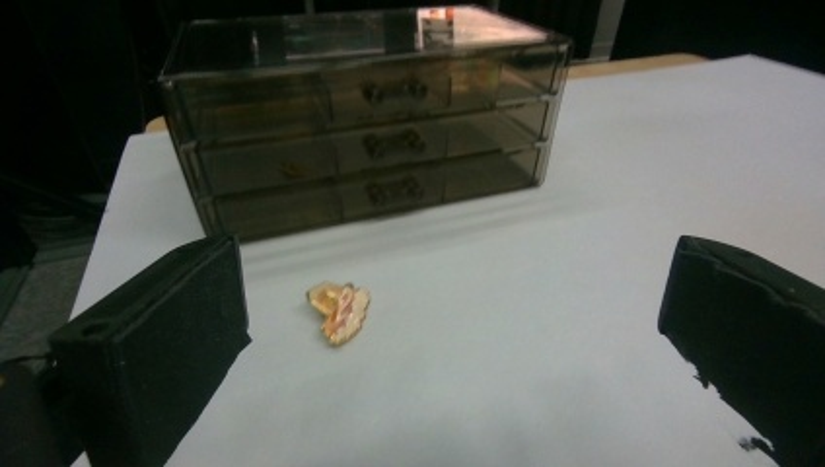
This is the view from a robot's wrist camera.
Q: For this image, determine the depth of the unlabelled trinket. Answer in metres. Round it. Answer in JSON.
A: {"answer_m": 0.21}
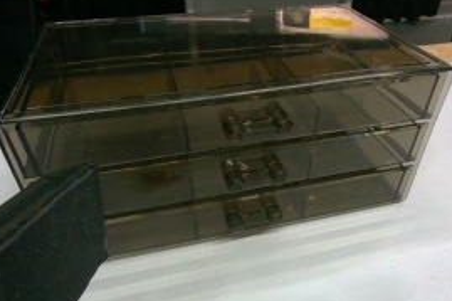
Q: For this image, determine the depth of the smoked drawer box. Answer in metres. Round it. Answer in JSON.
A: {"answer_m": 0.19}
